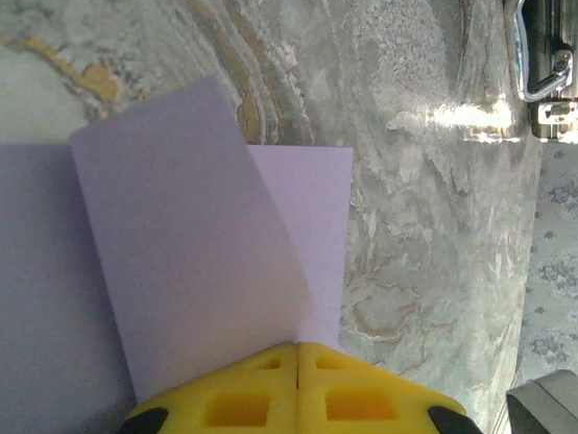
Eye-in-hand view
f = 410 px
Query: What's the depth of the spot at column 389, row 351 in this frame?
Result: 16.3 cm
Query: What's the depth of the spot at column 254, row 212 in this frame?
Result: 8.3 cm
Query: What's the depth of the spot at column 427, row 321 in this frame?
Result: 19.9 cm
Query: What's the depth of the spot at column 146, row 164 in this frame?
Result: 6.5 cm
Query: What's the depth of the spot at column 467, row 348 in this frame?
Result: 28.6 cm
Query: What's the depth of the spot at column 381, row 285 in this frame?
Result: 14.8 cm
